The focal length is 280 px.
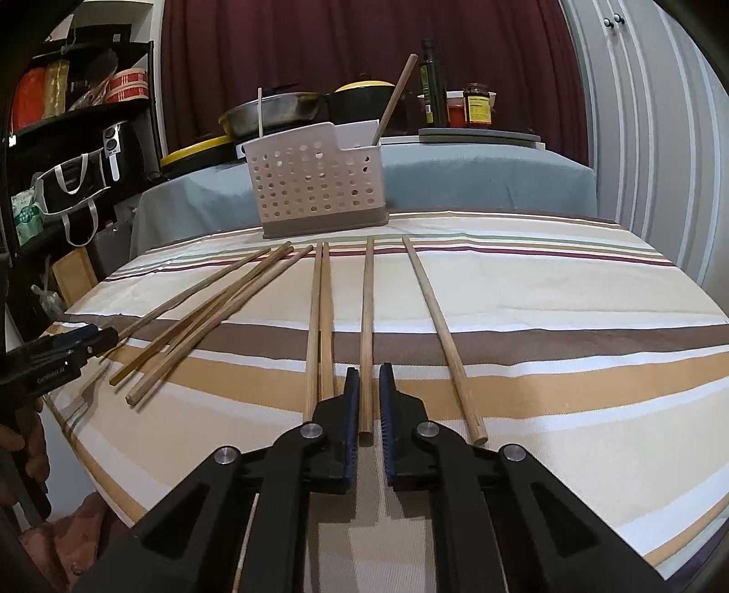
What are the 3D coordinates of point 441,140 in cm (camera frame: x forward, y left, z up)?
(52.6, -16.3, 37.2)

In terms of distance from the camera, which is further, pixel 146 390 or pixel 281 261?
pixel 281 261

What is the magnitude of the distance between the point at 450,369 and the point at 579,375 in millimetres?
72

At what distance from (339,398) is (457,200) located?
0.509 meters

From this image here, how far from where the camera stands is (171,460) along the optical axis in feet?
0.320

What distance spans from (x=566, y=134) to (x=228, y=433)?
1087mm

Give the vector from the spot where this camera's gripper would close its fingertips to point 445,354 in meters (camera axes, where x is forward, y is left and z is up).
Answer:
(0.013, -0.040, 0.012)

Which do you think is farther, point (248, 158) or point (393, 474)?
point (248, 158)

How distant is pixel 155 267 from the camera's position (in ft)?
1.259

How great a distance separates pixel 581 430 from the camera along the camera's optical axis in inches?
3.43

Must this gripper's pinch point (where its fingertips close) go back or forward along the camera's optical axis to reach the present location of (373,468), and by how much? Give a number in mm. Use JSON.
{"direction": "back", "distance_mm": 33}

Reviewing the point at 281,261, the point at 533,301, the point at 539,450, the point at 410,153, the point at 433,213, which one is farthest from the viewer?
the point at 410,153

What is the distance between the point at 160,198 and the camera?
0.649 meters

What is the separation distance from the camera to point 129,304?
0.266 meters

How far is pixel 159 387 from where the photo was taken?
0.464 feet

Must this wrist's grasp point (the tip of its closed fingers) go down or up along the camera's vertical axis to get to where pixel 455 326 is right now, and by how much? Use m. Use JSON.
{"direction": "up", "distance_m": 0.025}

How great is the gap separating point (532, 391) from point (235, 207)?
0.702m

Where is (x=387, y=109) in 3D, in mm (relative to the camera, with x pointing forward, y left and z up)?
(271, -24, 236)

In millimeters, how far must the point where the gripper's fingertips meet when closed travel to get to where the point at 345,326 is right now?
56

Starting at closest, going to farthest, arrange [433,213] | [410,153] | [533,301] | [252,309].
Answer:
[533,301], [252,309], [433,213], [410,153]

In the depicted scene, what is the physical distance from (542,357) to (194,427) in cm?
19.0

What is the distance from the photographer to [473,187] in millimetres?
484

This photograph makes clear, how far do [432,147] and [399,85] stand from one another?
0.301 meters

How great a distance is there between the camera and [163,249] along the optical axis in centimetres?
50.8

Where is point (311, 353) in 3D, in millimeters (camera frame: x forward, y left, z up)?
(154, 32, -26)

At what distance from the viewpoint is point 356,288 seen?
8.65 inches

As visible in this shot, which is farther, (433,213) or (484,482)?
(433,213)
